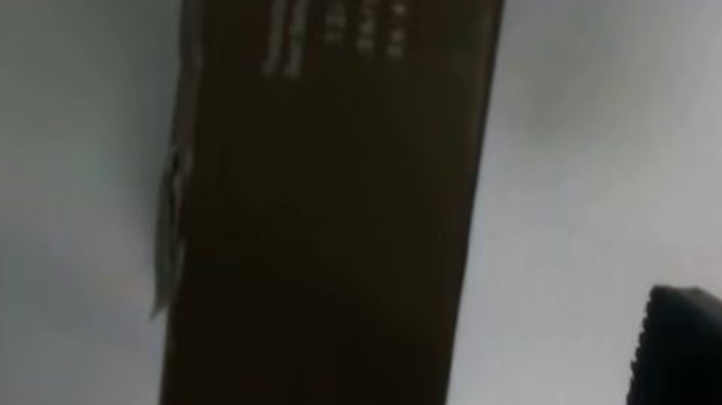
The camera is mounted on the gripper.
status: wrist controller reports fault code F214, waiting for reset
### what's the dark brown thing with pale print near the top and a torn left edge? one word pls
box

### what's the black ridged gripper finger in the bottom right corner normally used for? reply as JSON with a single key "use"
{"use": "gripping objects"}

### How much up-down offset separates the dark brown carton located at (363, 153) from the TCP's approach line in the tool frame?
Up 3.3 cm

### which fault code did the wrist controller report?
fault code F214

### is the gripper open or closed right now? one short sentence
Can't tell, not enough of the gripper is in view.

